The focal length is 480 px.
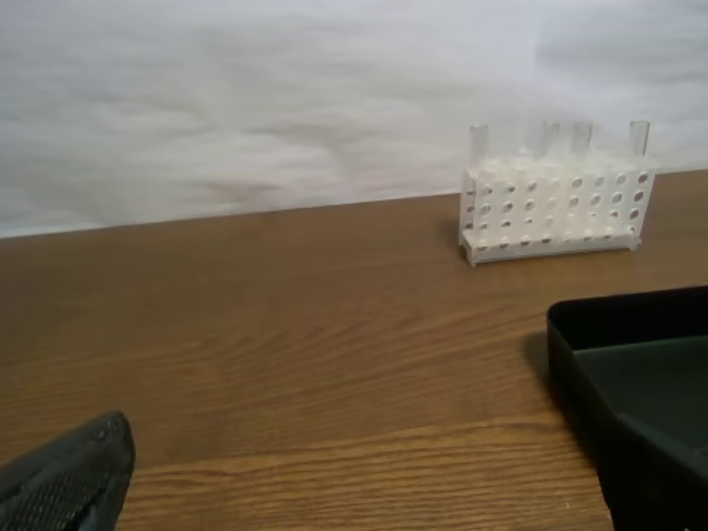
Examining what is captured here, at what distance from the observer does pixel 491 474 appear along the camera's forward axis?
27.6 cm

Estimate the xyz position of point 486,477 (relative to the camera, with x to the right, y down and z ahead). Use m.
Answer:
(0.077, 0.123, 0.275)

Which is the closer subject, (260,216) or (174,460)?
(174,460)

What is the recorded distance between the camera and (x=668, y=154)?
25.60 inches

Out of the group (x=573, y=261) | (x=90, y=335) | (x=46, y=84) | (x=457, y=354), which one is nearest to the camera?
(x=457, y=354)

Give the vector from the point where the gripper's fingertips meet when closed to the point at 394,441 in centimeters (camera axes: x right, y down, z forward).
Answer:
(2.4, 7.6, 20.4)

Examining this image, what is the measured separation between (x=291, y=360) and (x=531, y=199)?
0.871ft

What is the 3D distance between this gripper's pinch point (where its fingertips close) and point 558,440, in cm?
24.4

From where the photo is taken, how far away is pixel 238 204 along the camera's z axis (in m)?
0.62

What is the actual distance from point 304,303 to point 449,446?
19.7 centimetres

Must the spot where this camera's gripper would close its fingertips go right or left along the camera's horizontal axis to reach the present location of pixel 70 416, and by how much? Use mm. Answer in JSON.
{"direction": "left", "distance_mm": 203}

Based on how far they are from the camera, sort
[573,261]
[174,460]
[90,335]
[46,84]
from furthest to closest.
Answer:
[46,84] > [573,261] > [90,335] > [174,460]

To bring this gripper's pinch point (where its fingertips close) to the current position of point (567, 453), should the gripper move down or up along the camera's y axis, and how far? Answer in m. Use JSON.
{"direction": "down", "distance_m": 0.078}

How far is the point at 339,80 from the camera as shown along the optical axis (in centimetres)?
55.7

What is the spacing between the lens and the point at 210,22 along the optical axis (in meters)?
0.51

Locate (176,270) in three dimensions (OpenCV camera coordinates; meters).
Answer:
(-0.187, 0.005, 0.507)

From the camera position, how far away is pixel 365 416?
0.32m

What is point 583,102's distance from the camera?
602 millimetres

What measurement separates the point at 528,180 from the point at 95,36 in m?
0.47

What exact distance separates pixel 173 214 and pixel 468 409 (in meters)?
0.46

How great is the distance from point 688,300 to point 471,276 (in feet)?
0.58

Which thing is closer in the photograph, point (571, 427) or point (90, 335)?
point (571, 427)

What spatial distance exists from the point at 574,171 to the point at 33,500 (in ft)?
1.54

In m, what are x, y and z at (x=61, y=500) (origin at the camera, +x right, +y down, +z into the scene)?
(-0.048, 0.038, 0.078)

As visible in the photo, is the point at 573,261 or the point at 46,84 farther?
the point at 46,84

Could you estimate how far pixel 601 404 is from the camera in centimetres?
27.0

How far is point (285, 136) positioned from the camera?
584 mm
